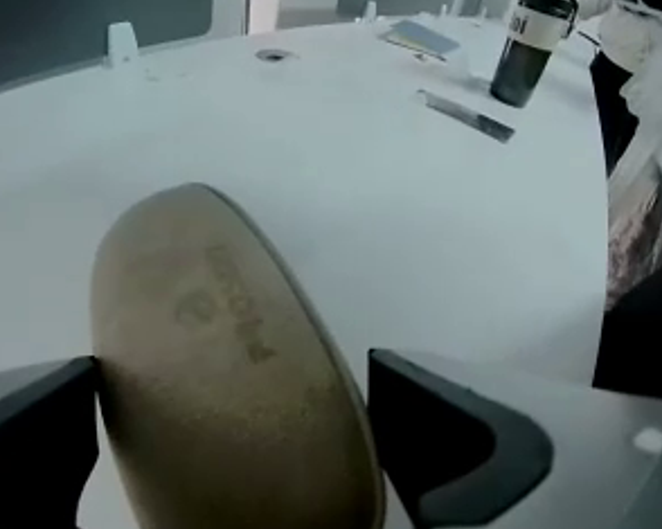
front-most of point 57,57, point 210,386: point 210,386
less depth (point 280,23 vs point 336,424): point 336,424
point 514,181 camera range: 36 cm
